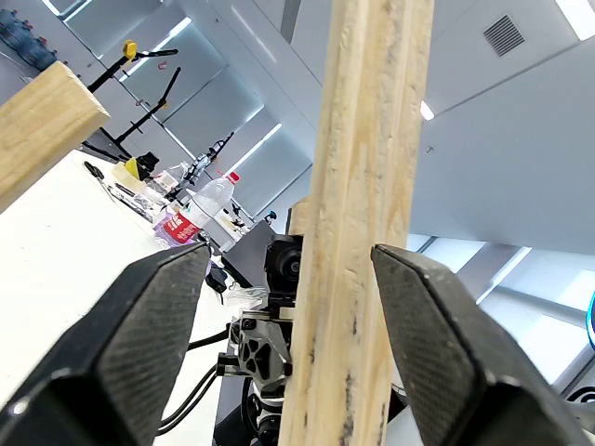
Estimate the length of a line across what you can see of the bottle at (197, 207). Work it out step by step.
Physical size ~ 8.2 cm
Opposite edges: (190, 199), (208, 220)
Size in the image = sqrt((208 - 190)**2 + (220 - 199)**2) = 28 px
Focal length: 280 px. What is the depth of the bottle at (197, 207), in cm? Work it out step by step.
Distance from the camera = focal length * physical size / size in the image = 280 * 8.2 / 28 = 82.0 cm
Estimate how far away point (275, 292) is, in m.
0.203
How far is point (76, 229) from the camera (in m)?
0.544
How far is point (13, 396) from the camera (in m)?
0.042
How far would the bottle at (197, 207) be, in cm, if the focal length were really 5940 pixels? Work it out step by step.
Distance from the camera = focal length * physical size / size in the image = 5940 * 8.2 / 28 = 1739.6 cm
